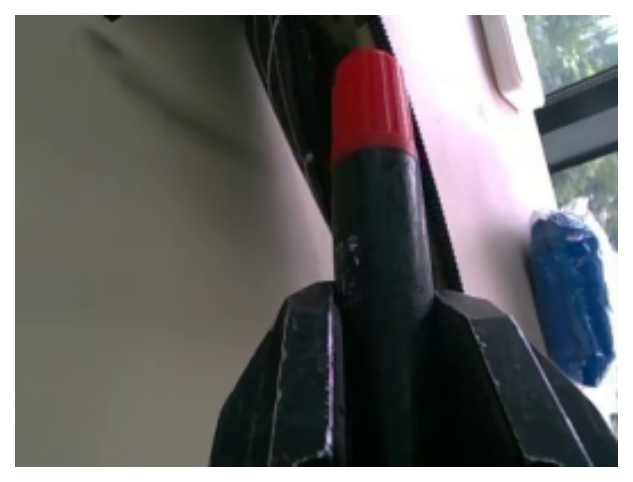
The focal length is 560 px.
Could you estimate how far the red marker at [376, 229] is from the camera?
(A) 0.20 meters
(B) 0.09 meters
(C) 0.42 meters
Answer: B
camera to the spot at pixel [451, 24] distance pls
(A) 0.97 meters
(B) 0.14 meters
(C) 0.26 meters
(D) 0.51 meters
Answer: D
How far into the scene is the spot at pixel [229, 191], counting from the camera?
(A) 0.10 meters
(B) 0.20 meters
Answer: B
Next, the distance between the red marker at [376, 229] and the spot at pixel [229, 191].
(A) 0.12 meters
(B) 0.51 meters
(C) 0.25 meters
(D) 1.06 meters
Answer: A
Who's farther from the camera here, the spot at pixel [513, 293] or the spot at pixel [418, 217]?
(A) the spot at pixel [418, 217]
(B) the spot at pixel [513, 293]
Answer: B
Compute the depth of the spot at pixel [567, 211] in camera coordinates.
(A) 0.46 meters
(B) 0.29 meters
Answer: A
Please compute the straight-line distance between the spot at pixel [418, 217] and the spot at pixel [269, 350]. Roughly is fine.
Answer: 0.04 meters
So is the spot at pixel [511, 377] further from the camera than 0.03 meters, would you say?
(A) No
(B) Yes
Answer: B
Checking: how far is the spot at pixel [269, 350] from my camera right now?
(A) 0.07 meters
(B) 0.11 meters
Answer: A
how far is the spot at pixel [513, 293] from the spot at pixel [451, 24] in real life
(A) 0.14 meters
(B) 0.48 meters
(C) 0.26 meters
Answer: C
